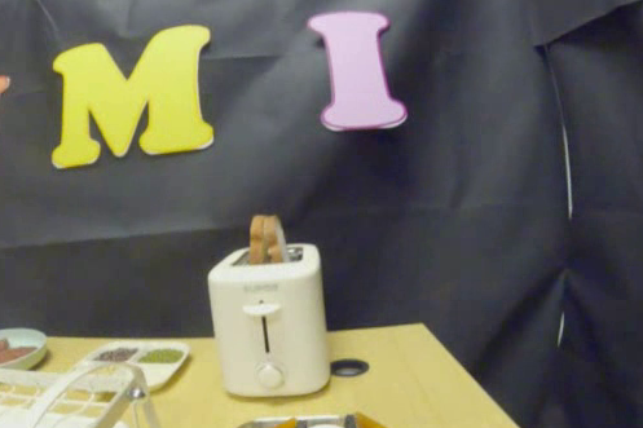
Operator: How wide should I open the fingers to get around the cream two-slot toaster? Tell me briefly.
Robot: The real-world width of the cream two-slot toaster is close to 12.0 centimetres.
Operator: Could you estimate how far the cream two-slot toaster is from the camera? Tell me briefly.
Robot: Measured from the camera, the cream two-slot toaster is 42.5 centimetres away.
